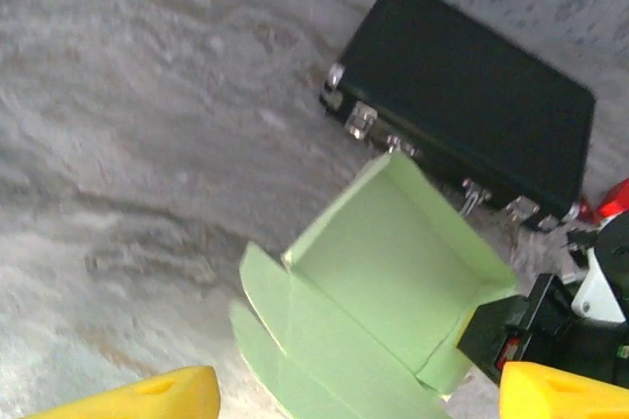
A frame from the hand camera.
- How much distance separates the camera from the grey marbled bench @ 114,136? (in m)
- The z-distance from the camera to the grey marbled bench @ 114,136 is 0.421 meters.
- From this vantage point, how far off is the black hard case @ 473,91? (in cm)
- Measured from the camera, the black hard case @ 473,91 is 49.9 centimeters away.
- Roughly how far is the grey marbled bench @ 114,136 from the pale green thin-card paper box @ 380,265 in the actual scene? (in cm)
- The straight-line distance between the grey marbled bench @ 114,136 and the pale green thin-card paper box @ 380,265 is 27.8 centimeters.
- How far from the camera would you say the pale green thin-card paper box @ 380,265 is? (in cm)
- Relative to the camera, the pale green thin-card paper box @ 380,265 sits at a depth of 33.9 centimeters.
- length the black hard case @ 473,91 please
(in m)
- Judging from the image, the black hard case @ 473,91 is about 0.292 meters long.
